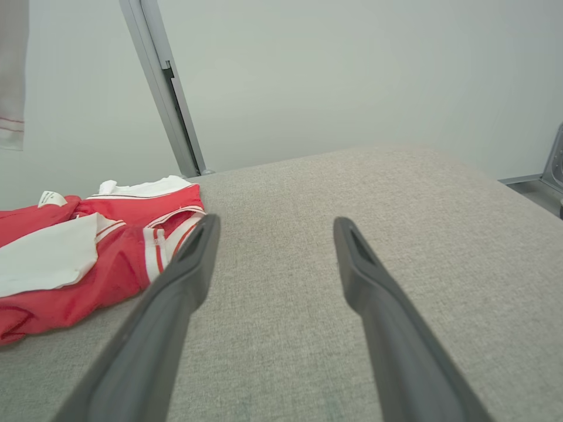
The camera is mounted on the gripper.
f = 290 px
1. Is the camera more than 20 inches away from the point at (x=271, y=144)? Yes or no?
yes
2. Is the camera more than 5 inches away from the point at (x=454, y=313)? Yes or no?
yes
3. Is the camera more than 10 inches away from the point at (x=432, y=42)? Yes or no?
yes
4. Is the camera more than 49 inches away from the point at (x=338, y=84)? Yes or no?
no
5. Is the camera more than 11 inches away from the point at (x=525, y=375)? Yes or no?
no
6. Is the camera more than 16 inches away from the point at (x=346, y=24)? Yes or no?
yes
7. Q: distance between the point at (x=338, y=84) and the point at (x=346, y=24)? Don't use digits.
five inches
